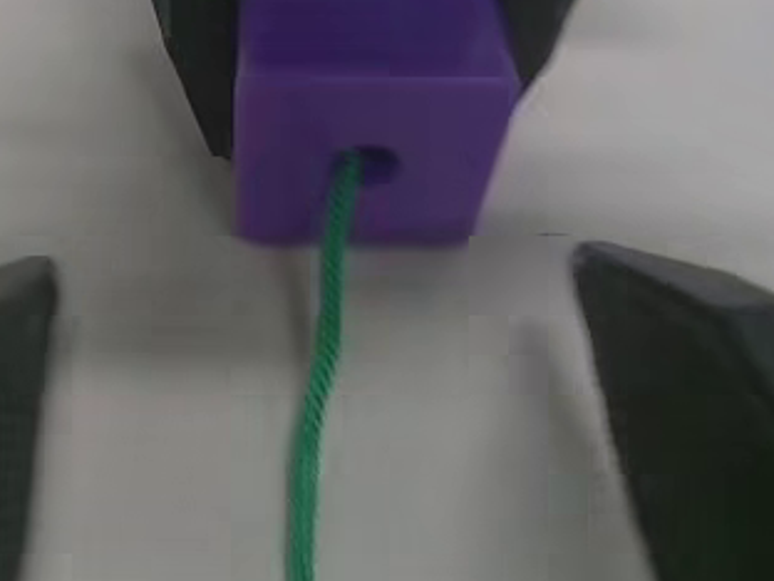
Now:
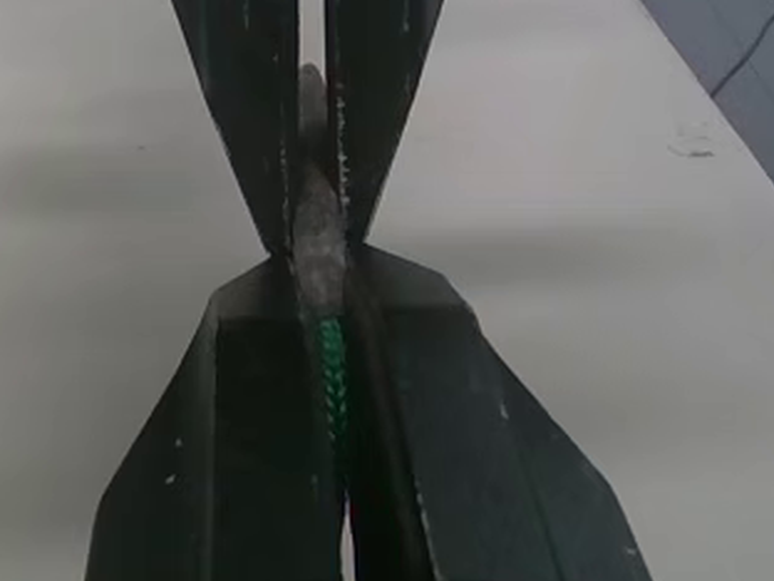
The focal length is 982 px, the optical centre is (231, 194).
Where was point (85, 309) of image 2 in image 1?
[72, 25]
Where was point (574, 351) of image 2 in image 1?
[632, 128]
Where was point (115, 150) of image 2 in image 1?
out of view
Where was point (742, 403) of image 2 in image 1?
out of view
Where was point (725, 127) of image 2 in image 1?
out of view
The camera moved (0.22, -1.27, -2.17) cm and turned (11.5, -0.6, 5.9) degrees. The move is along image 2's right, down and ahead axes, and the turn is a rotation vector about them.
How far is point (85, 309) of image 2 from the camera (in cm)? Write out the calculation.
In image 1: (72, 25)
Lens distortion: small
With the camera's turn undone = (72, 25) rotated by (-11.5, 0.6, -5.9) degrees = (78, 240)
Parallax in y = 240 − 309 = -69 px
Pixels from centre = 240 − 194 = 46 px
Depth = (focal length × move down − pixels from centre × move ahead) / parallax = (982 × (-1.27) − 46 × (-2.17)) / (-69) = (-1247.14 − (-99.82)) / (-69) = -1147.32 / (-69) = 16.6 cm
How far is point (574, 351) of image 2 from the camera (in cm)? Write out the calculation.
In image 1: (632, 128)
Lens distortion: small
With the camera's turn undone = (632, 128) rotated by (-11.5, 0.6, -5.9) degrees = (646, 284)
Parallax in x = 646 − 574 = 72 px
Pixels from centre = 646 − 231 = 415 px
Depth = (focal length × move right − pixels from centre × move ahead) / parallax = (982 × 0.22 − 415 × (-2.17)) / 72 = (216.04 − (-900.55)) / 72 = 1116.59 / 72 = 15.5 cm
